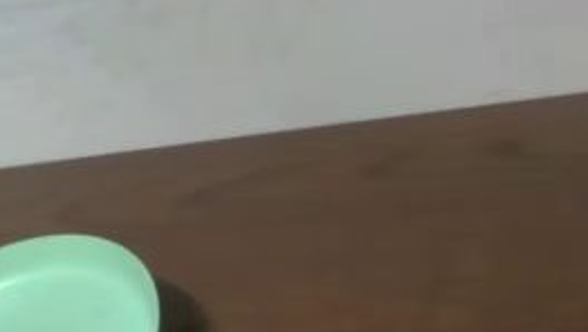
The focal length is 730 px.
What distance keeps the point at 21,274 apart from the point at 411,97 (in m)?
0.337

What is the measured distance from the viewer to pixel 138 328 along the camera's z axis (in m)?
0.342

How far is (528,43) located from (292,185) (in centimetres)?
21.0

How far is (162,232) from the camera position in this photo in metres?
0.486

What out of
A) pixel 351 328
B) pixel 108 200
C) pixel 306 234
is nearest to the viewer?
pixel 351 328

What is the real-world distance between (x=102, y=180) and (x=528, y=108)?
331mm

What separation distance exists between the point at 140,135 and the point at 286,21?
161 mm

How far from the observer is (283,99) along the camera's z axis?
60.5 cm

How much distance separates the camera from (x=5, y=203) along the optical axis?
56.9cm

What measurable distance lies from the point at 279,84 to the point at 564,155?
0.731 ft

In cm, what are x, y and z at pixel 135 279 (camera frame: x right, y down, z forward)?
(-8.1, 5.8, 36.4)

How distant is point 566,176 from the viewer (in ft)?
1.548

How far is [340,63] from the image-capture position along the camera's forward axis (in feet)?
1.929

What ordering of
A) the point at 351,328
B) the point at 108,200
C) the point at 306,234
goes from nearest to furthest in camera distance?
the point at 351,328 < the point at 306,234 < the point at 108,200

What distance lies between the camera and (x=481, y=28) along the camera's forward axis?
1.866 feet

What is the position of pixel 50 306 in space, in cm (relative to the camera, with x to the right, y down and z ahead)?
(-13.1, 7.5, 37.6)

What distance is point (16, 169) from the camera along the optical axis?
0.626 m

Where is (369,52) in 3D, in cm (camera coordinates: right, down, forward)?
(5.6, -8.7, 58.3)

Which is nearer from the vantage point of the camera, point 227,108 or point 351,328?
point 351,328

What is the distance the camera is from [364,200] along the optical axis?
1.590 feet

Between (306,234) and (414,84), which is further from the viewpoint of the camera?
(414,84)

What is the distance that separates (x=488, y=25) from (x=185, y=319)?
1.066 ft

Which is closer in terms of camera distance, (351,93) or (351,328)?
(351,328)
